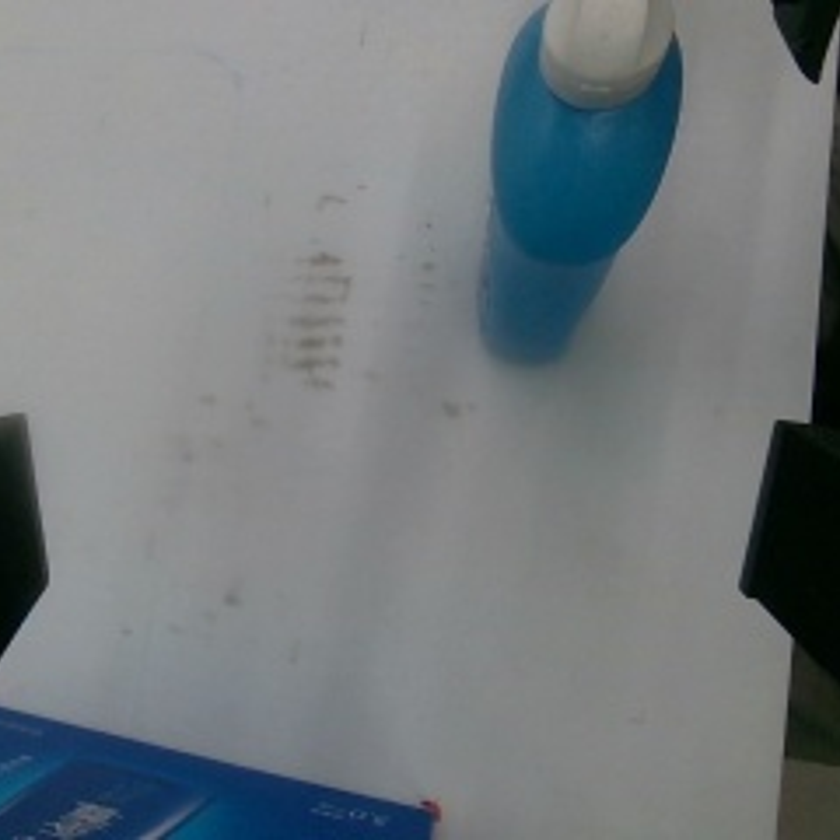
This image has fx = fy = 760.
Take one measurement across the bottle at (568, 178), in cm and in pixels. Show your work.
Actual span: about 4.7 cm
Edge pixels: (496, 171), (656, 188)
Span in the image = sqrt((656 - 496)^2 + (188 - 171)^2) = 161 px
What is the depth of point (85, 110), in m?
0.443
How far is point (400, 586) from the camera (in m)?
0.370
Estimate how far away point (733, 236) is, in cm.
36.8
